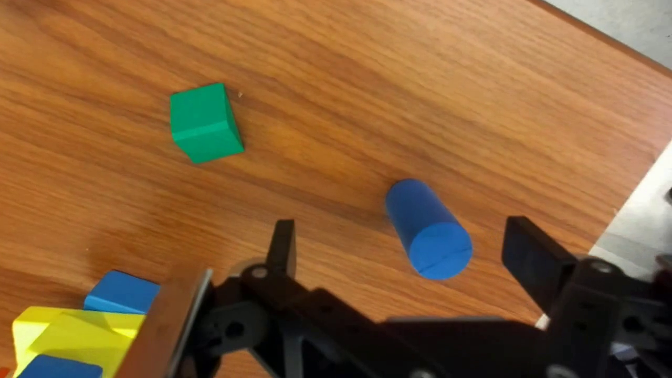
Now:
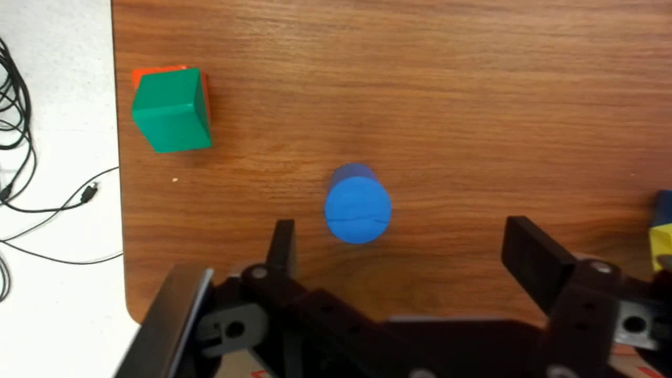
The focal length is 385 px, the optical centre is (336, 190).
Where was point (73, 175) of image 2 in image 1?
out of view
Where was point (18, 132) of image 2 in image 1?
out of view
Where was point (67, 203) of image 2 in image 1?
out of view
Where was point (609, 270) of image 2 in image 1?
on the gripper
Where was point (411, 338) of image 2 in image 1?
on the gripper
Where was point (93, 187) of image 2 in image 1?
out of view
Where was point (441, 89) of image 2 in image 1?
out of view
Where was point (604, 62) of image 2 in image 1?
[77, 125]
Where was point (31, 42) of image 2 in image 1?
out of view
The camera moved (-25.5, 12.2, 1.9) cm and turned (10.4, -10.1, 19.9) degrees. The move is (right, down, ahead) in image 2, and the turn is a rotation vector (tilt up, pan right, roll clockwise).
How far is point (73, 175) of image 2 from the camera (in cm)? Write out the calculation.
In image 1: out of view, so can't triangulate
Depth ~ 95.8 cm
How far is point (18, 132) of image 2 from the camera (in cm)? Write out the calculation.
In image 1: out of view, so can't triangulate
Depth ~ 93.6 cm
